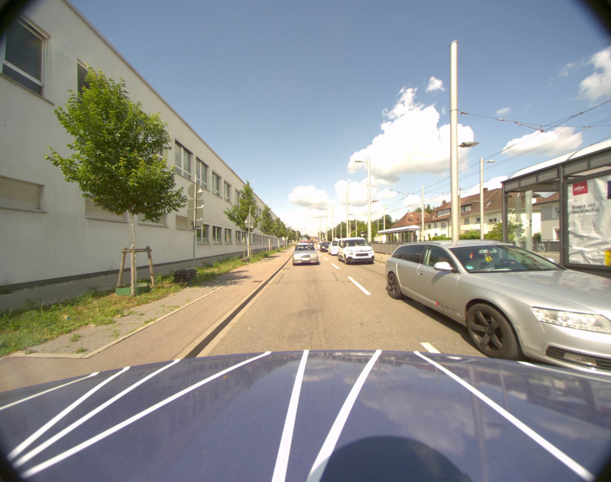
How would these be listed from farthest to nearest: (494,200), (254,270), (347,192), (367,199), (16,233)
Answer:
1. (494,200)
2. (347,192)
3. (367,199)
4. (254,270)
5. (16,233)

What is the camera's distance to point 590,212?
421 centimetres

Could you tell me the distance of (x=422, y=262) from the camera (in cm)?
483

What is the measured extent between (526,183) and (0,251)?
14.1 m

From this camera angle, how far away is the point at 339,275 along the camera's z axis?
1041 centimetres

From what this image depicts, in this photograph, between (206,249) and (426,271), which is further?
(206,249)

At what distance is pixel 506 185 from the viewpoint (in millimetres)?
5957

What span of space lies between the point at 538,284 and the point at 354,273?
7.74 m

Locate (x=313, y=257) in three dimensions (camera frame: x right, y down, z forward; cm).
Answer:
(48, 96, 1438)

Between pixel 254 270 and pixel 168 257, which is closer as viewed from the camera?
pixel 254 270

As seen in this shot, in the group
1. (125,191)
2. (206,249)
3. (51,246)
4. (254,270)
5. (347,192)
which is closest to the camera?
(125,191)

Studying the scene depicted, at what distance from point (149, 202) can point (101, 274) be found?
237 inches

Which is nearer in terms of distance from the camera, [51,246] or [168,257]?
[51,246]

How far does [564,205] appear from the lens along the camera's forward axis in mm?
4636

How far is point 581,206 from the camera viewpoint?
4.35 m

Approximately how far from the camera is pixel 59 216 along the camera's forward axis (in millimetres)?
7330

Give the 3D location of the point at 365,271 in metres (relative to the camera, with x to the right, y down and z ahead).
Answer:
(3.04, 1.47, 11.11)

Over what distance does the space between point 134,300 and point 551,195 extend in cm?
1161

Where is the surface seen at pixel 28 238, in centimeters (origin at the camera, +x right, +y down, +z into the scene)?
(-842, -16, 649)

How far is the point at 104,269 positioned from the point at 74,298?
11.8 ft

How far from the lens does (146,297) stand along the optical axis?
580 cm

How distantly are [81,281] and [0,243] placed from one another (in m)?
2.56

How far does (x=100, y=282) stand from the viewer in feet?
27.1
